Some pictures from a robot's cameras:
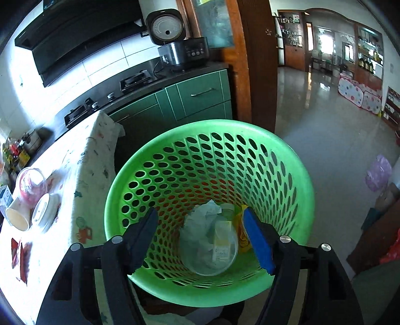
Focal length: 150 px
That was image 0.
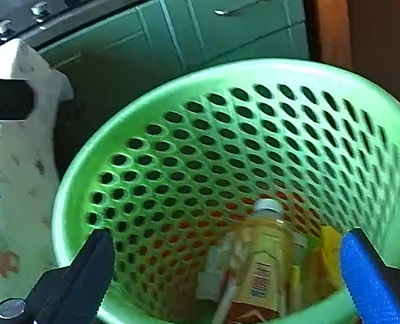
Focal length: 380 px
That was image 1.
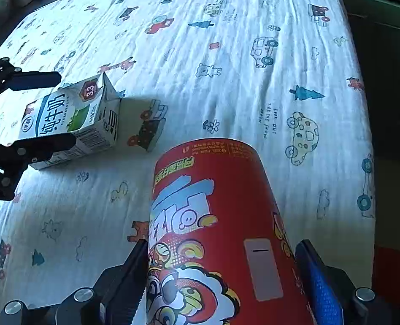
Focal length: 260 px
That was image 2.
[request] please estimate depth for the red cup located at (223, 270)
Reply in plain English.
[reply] Measured from the camera, the red cup located at (223, 270) is 0.08 meters away.
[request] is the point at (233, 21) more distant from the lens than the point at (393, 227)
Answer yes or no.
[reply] no
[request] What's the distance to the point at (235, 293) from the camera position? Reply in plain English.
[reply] Relative to the camera, the point at (235, 293) sits at a depth of 0.07 meters.
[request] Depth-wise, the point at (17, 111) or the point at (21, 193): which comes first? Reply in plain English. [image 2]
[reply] Looking at the point at (17, 111) and the point at (21, 193), the camera sits closer to the point at (21, 193).
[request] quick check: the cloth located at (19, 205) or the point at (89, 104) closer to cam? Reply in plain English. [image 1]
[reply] In the depth comparison of the cloth located at (19, 205) and the point at (89, 104), the closer one is the cloth located at (19, 205).
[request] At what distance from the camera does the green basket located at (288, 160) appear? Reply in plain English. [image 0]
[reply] Seen from the camera, the green basket located at (288, 160) lies at a depth of 0.18 meters.
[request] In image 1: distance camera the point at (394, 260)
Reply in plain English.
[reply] The distance from the camera to the point at (394, 260) is 0.16 meters.
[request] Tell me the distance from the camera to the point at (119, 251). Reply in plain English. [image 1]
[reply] Looking through the camera, the point at (119, 251) is about 0.31 meters away.
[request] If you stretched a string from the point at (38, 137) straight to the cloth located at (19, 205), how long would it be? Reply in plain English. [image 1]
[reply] A straight line from the point at (38, 137) to the cloth located at (19, 205) would be 0.20 meters long.
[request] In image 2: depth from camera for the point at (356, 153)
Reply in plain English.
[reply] Measured from the camera, the point at (356, 153) is 0.18 meters away.
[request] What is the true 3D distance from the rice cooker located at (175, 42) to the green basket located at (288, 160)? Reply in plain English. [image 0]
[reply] The estimated distance from the green basket located at (288, 160) to the rice cooker located at (175, 42) is 0.82 meters.
